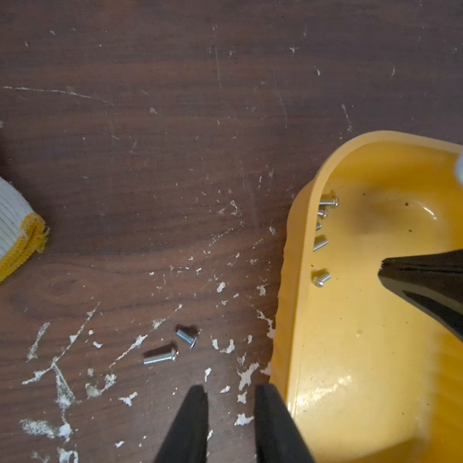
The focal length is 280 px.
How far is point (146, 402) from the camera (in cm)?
19.6
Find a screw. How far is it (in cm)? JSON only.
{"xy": [168, 355], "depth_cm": 19.4}
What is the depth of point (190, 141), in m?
0.203
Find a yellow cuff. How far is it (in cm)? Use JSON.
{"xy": [31, 239], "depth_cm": 17.5}
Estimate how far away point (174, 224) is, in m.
0.200
